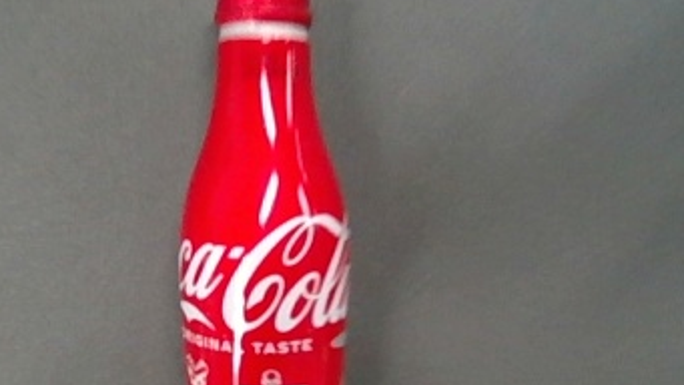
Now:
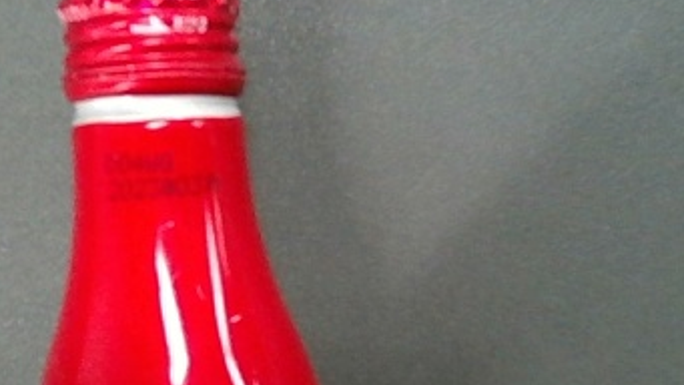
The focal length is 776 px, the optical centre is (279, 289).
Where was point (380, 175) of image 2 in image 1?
[379, 86]
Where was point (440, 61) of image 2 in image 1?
[418, 21]
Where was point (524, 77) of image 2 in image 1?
[466, 34]
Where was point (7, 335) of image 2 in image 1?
[151, 169]
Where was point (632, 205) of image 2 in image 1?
[527, 115]
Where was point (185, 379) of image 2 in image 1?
[277, 171]
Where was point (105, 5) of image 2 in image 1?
out of view
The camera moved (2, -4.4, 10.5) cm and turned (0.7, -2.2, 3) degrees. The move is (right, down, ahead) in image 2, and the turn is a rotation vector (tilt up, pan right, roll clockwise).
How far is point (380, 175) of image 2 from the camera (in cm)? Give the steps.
Match in image 1: (379, 86)
Lens distortion: small
Without the rotation = (379, 86) rotated by (-0.7, 2.2, -3) degrees = (399, 89)
Parallax in y = 89 − 175 = -86 px
Pixels from centre = 89 − 289 = -200 px
Depth = (focal length × move down − pixels from centre × move ahead) ÷ parallax = (776 × (-4.4) − (-200) × 10.5) ÷ (-86) = (-3414.4 − (-2100)) ÷ (-86) = -1314.4 ÷ (-86) = 15.3 cm
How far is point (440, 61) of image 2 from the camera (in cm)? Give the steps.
Match in image 1: (418, 21)
Lens distortion: small
Without the rotation = (418, 21) rotated by (-0.7, 2.2, -3) degrees = (434, 22)
Parallax in y = 22 − 61 = -39 px
Pixels from centre = 22 − 289 = -267 px
Depth = (focal length × move down − pixels from centre × move ahead) ÷ parallax = (776 × (-4.4) − (-267) × 10.5) ÷ (-39) = (-3414.4 − (-2803.5)) ÷ (-39) = -610.9 ÷ (-39) = 15.7 cm
